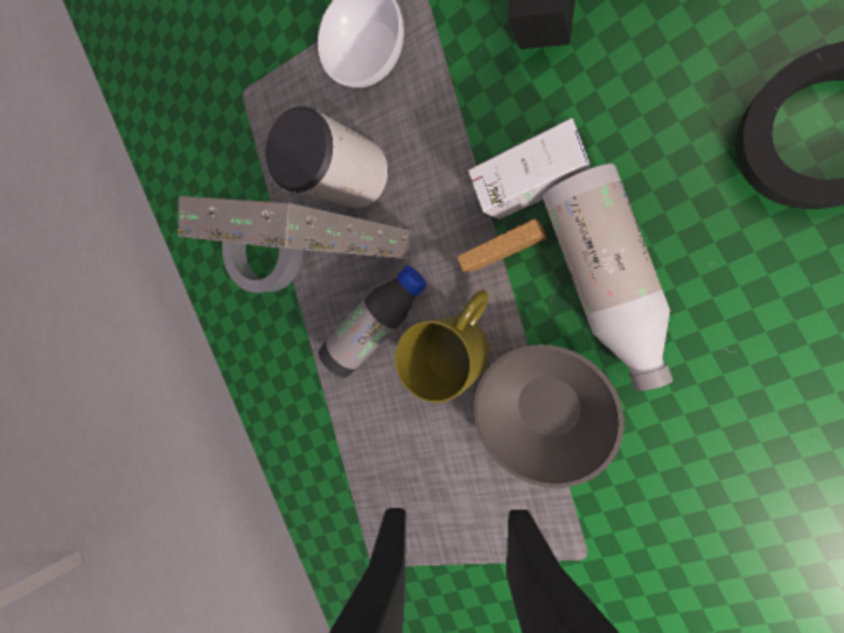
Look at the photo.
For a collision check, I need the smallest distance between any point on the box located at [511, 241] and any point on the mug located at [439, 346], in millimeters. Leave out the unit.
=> 23
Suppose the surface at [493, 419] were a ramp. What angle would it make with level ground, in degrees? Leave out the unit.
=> 46
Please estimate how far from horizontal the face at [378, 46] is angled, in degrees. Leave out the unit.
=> 0
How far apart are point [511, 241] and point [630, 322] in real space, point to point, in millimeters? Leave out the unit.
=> 119
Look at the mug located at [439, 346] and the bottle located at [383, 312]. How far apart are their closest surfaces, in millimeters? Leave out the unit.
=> 23
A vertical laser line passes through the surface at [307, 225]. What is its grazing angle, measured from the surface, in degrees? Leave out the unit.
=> 0
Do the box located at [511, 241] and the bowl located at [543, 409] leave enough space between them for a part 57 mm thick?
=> Yep.
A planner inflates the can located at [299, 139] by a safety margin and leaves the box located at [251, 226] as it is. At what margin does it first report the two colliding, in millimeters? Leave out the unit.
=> 19
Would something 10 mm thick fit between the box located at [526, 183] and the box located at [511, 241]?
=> Yep.
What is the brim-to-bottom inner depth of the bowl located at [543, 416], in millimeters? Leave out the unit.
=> 33
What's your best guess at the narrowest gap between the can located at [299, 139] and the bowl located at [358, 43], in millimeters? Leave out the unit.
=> 43
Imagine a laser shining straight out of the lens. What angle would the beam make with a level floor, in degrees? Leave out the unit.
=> 66
